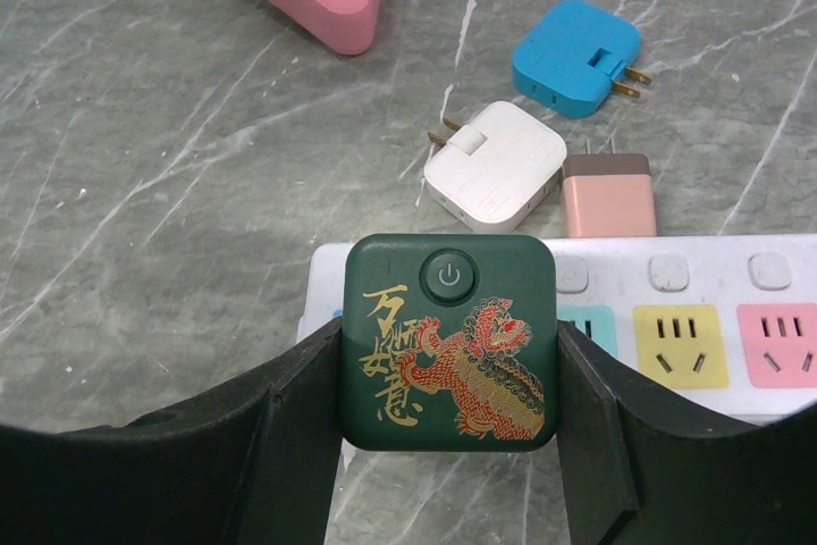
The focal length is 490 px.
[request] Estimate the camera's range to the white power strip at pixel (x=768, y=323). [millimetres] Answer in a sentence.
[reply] In this image, the depth of the white power strip at pixel (x=768, y=323) is roughly 197 mm.
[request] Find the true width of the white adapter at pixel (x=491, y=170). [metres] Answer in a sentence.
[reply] The span of the white adapter at pixel (x=491, y=170) from edge to edge is 0.067 m.
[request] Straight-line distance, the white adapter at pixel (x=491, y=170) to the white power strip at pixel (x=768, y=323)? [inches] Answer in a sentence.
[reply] Going straight from the white adapter at pixel (x=491, y=170) to the white power strip at pixel (x=768, y=323) covers 5.5 in.
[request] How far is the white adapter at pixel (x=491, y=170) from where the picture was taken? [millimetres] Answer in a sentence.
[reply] From the viewpoint of this photo, the white adapter at pixel (x=491, y=170) is 248 mm away.
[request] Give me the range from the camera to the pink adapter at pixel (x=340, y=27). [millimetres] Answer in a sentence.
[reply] The range from the camera to the pink adapter at pixel (x=340, y=27) is 282 mm.
